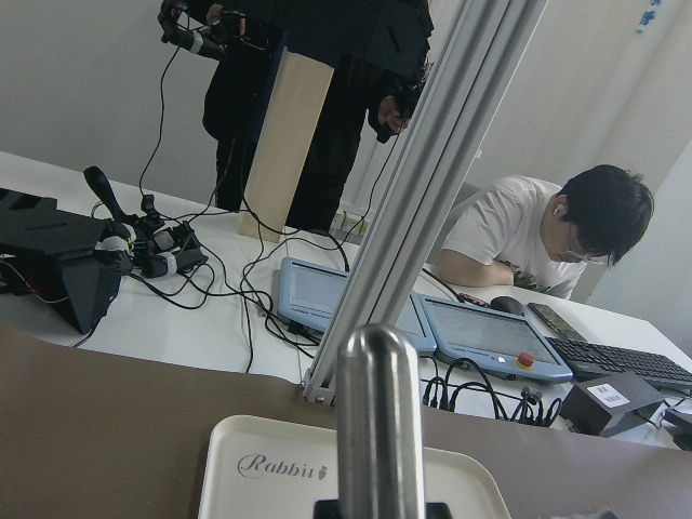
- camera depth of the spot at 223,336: 79.1 cm
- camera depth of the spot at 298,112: 101.8 cm
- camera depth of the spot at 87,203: 99.4 cm
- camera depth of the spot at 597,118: 234.0 cm
